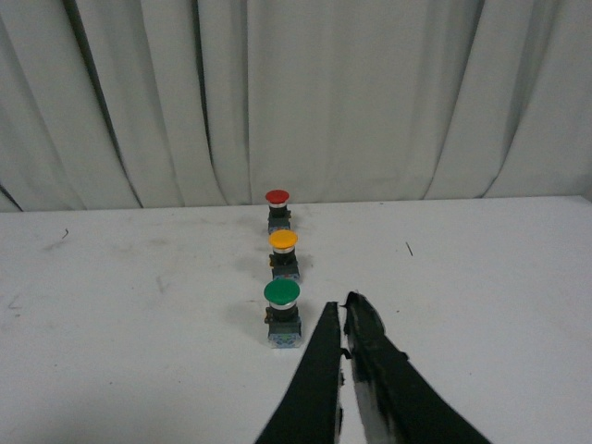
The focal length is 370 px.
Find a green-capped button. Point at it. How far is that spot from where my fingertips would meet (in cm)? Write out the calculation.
Where the fingertips would meet: pixel (325, 309), depth ≈ 10.0 cm
Green-capped button: pixel (280, 291), depth ≈ 38.5 cm
Forward = object depth - fingertip depth = 38.5 - 10.0 = 28.5 cm
Right of the fingertips ≈ -2.4 cm
Down from the fingertips ≈ 4.6 cm
Distance = √(forward² + right² + down²) = √(28.5² + (-2.4)² + 4.6²) = 29.0 cm
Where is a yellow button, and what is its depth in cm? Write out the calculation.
Location: (282, 240)
Opposite edges: (269, 239), (297, 239)
Size in pixels = 297 - 269 = 28 px
Physical size ≈ 3.6 cm
Distance = focal length × physical size / size in pixels = 370 × 3.6 / 28 = 47.6 cm
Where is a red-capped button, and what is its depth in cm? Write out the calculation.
Location: (276, 196)
Opposite edges: (265, 197), (289, 197)
Size in pixels = 289 - 265 = 24 px
Physical size ≈ 3.6 cm
Distance = focal length × physical size / size in pixels = 370 × 3.6 / 24 = 55.5 cm
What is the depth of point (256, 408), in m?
0.36
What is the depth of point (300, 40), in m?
0.54
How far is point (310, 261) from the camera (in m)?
0.56
